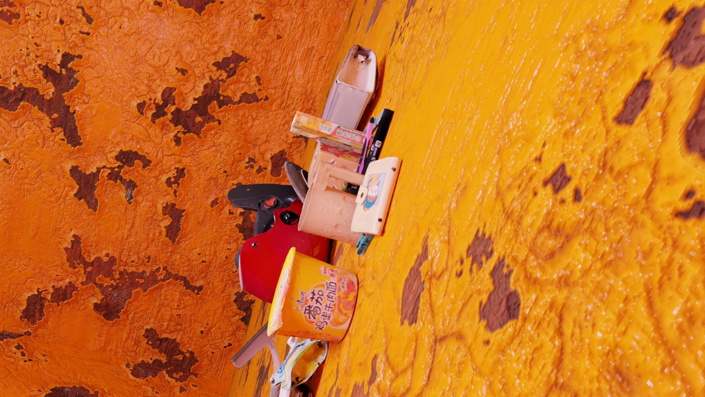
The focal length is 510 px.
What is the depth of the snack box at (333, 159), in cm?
101.6
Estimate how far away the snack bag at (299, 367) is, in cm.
90.0
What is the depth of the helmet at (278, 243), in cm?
105.5
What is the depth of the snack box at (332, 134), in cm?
99.7
